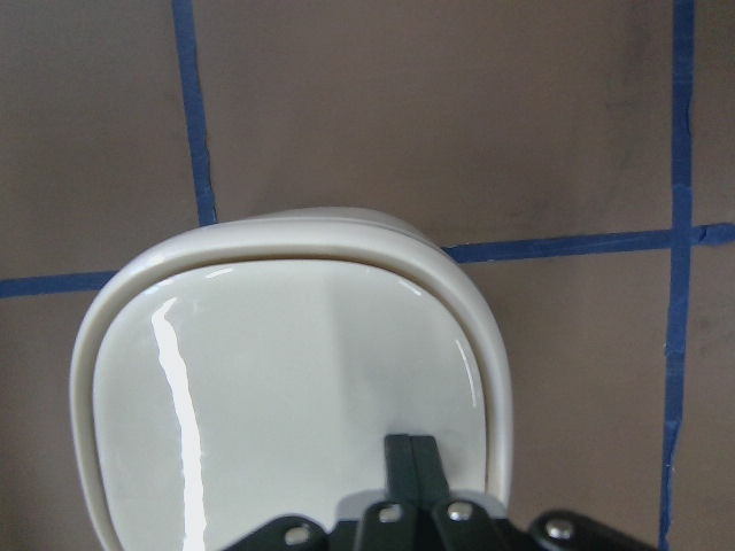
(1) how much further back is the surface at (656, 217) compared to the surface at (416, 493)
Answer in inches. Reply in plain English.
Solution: Around 5.7 inches, I think.
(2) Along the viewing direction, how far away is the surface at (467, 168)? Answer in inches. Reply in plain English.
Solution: Approximately 10.5 inches.
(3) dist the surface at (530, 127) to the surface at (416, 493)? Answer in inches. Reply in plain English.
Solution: Somewhere around 7.7 inches.
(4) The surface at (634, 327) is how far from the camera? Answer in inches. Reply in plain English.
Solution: Approximately 11.0 inches.
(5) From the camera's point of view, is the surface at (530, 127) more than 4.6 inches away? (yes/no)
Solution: Yes.
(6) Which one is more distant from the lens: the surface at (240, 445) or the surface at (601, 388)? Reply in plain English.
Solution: The surface at (601, 388), I'd say.
